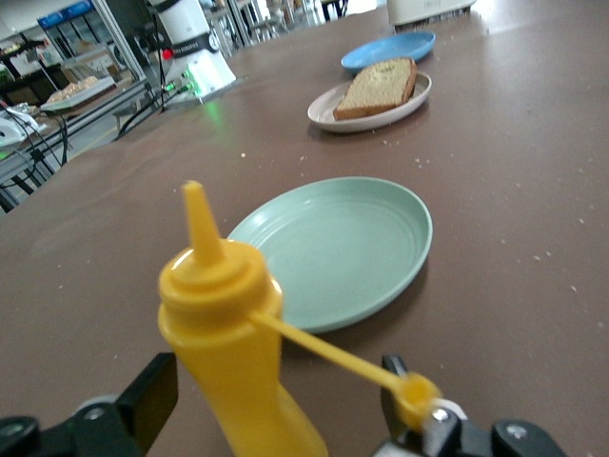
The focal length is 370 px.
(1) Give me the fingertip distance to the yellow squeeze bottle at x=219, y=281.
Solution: about 2.4 in
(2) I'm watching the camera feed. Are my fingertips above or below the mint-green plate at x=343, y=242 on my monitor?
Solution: below
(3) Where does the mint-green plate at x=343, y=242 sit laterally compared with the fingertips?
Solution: right by 1.9 in
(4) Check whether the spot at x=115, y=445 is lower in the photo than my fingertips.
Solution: yes
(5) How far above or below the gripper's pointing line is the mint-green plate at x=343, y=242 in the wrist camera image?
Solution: up by 1.0 in
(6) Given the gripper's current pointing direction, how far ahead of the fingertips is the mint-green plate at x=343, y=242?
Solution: about 7.5 in
